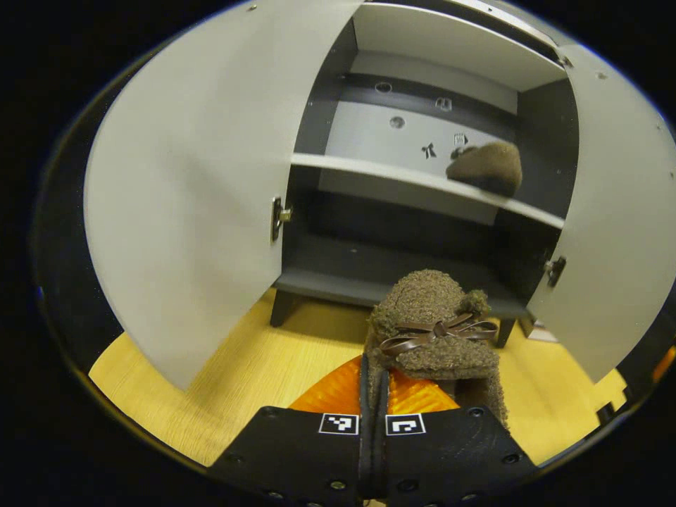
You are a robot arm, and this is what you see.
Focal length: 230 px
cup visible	No.
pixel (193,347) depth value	15.4 centimeters.
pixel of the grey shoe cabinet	(347,285)
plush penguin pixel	Not in frame.
